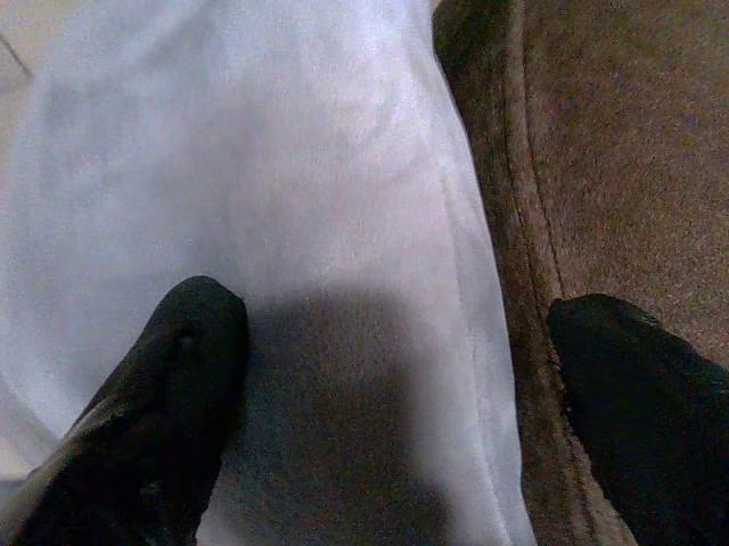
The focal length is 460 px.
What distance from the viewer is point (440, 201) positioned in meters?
0.101

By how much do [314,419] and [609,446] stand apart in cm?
5.3

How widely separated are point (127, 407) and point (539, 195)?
4.37 inches

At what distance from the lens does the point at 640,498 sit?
2.90 inches

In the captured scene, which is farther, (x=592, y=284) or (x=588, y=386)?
(x=592, y=284)

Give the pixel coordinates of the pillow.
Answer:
(285, 172)

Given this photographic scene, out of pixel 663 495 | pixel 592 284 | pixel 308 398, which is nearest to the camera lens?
pixel 663 495

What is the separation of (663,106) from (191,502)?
0.153m

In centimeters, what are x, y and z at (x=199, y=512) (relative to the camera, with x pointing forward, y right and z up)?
(7.1, -2.6, -3.8)

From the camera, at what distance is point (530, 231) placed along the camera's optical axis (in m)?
0.121

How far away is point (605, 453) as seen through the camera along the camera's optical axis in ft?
0.270

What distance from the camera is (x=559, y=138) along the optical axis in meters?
0.134

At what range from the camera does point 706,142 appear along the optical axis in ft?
0.428

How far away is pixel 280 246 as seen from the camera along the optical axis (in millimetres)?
98

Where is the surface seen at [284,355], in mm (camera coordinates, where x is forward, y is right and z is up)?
(92, -16, -17)

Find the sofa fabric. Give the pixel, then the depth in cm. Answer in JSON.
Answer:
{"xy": [592, 148], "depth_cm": 13.3}

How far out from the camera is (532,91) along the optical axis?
138mm

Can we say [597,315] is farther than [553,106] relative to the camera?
No

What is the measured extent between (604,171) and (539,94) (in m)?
0.029
